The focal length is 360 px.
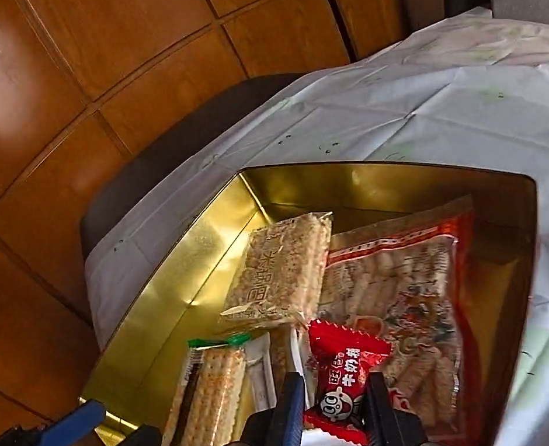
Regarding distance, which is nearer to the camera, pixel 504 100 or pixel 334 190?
pixel 334 190

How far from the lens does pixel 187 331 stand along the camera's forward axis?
30.7cm

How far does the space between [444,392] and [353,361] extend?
0.084 m

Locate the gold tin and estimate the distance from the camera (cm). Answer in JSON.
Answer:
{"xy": [153, 300], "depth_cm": 30.0}

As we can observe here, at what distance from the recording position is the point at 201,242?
1.110 feet

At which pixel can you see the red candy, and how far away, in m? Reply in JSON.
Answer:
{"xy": [343, 387], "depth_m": 0.102}

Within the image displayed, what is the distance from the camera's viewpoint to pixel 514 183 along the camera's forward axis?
202 mm

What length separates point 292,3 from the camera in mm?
949

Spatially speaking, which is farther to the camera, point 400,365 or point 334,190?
point 334,190

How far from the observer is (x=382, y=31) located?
1151 millimetres

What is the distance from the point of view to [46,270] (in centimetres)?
78.6

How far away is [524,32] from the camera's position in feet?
1.693

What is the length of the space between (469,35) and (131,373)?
30.28 inches

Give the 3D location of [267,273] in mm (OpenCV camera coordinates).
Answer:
(-6, 39, 278)

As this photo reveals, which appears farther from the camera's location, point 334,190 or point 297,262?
point 334,190

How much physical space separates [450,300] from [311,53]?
3.435ft

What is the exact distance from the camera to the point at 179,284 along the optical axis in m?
0.321

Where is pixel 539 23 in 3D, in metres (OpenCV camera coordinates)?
(0.597, -0.532, 0.596)

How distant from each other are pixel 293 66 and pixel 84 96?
607mm
